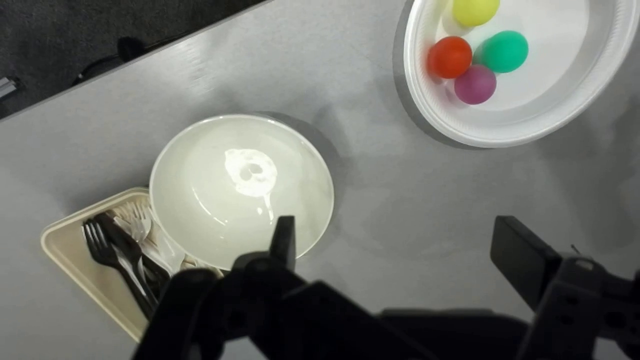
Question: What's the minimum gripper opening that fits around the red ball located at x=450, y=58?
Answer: About 4.2 centimeters

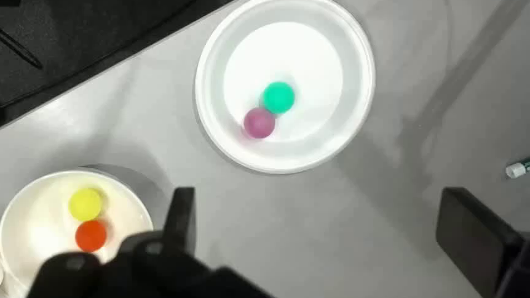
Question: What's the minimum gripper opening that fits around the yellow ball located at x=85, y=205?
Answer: About 4.0 centimeters

